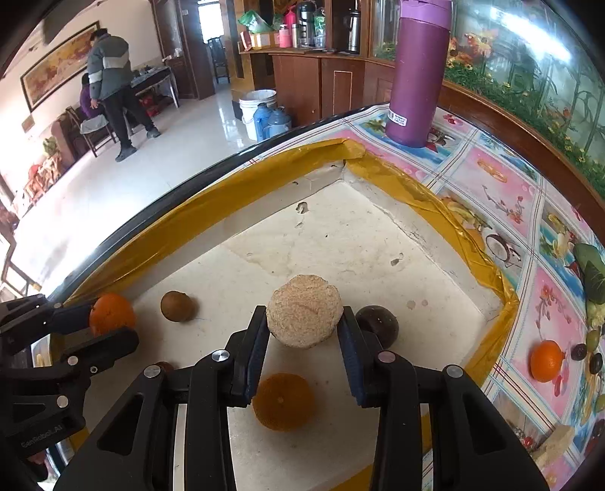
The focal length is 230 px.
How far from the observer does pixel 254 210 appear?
0.17 metres

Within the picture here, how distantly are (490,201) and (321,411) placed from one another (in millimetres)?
274

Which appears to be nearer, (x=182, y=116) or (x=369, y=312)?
(x=369, y=312)

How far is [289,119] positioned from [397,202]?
1.39 metres

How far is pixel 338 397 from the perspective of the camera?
11.3 cm

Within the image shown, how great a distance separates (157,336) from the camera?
134 millimetres

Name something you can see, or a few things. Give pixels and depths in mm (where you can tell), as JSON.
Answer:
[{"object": "tall purple flask", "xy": [418, 72], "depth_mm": 180}, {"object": "bench", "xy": [94, 124]}, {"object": "dark glossy round fruit", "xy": [378, 325], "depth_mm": 117}]

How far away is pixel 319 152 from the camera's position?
168 mm

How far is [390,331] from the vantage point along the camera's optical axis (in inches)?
4.55

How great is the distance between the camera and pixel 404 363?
2.78 inches

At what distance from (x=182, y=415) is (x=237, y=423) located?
0.04 meters

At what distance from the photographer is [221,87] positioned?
116.77 inches

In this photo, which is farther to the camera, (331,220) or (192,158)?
(192,158)

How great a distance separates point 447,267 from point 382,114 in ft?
0.90

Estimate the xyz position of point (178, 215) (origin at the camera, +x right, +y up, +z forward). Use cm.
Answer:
(-8.1, 2.4, 13.8)

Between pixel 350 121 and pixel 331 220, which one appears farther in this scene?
pixel 350 121

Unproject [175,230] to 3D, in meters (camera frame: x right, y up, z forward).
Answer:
(-0.086, 0.015, 0.143)

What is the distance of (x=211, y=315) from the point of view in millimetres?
144
